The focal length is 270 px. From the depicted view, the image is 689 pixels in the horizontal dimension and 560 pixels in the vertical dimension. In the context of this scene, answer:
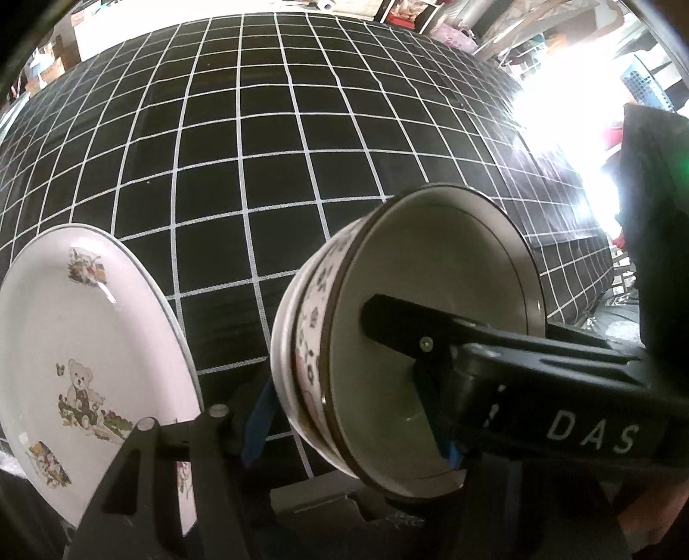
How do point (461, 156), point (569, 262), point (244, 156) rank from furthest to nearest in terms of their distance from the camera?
point (569, 262)
point (461, 156)
point (244, 156)

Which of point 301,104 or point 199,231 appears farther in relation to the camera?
point 301,104

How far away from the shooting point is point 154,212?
0.523 feet

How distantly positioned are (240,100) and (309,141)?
9.3 centimetres

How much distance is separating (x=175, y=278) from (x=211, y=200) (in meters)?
0.067

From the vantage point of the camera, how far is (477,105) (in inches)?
14.26

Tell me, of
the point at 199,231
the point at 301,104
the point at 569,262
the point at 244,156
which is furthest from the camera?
the point at 569,262

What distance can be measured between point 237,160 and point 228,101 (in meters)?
0.086

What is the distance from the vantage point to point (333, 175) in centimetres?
21.8

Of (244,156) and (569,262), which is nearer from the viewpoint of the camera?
(244,156)

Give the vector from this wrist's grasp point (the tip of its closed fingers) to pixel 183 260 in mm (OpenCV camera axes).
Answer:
(-119, -55, 32)

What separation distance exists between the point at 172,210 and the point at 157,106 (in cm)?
14.6

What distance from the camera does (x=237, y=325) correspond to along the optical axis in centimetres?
16.8

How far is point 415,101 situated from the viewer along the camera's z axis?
292 millimetres

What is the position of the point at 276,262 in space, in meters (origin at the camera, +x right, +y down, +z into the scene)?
(-0.052, -0.019, 0.186)

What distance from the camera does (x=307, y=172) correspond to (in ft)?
0.690

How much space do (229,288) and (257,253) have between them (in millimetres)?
32

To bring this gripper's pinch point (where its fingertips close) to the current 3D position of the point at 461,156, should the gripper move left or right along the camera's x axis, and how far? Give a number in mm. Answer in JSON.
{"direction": "right", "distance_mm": 148}

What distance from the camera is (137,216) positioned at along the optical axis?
0.152 m

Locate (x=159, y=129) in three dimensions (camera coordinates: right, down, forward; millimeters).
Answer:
(-181, -152, 168)

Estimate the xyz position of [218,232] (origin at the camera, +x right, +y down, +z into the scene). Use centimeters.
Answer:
(-9.6, -4.1, 17.5)

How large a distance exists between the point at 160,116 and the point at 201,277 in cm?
18.6

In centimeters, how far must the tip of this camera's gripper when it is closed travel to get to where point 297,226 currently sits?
11.3

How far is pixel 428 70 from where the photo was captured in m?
0.342

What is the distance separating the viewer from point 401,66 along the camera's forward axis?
314 mm

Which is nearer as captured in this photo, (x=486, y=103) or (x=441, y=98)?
(x=441, y=98)
